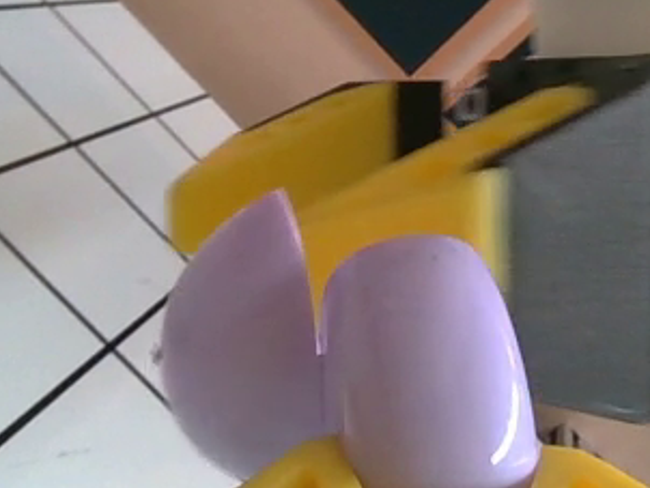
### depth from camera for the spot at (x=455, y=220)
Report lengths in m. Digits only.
0.124

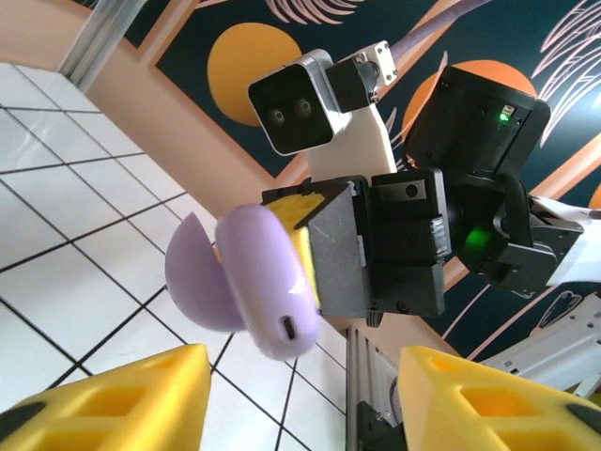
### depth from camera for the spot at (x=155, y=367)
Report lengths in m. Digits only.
0.078

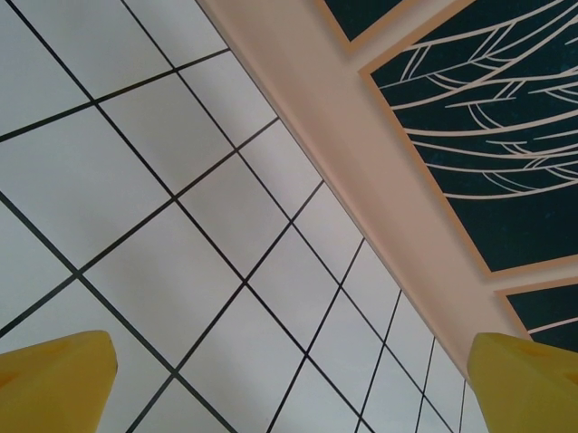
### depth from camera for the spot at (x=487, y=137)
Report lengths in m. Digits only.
0.395

